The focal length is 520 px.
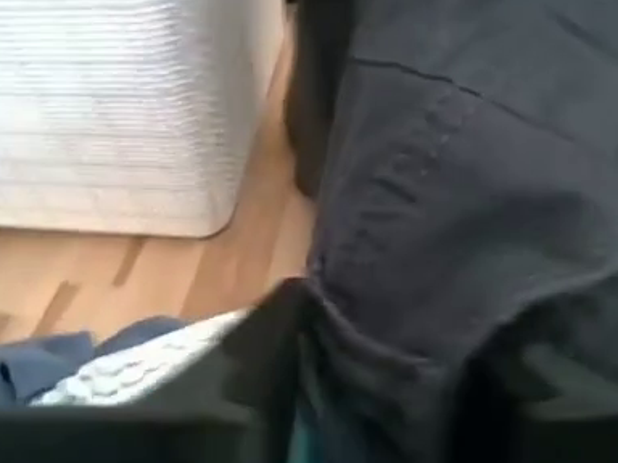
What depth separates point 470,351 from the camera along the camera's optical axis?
0.250ft

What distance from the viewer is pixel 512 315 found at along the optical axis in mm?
86

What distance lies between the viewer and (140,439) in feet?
0.113

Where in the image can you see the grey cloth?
[539,161]

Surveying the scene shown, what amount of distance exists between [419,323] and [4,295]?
1.059 feet

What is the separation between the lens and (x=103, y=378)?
255 mm

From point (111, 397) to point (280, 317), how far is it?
0.197 m

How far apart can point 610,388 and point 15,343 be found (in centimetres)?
31.6

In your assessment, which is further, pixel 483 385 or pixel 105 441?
pixel 483 385

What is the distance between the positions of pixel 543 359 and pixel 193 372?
0.150ft

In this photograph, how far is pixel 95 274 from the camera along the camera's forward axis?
0.336m

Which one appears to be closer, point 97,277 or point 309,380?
point 309,380

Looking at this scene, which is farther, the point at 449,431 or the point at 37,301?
the point at 37,301

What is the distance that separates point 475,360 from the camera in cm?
7.4

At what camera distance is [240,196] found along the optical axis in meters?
0.366

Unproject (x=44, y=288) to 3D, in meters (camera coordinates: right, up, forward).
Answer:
(-0.170, -0.036, 0.332)

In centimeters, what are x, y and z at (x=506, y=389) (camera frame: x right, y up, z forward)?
(2.4, -2.0, 6.5)

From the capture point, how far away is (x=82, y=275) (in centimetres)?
33.6
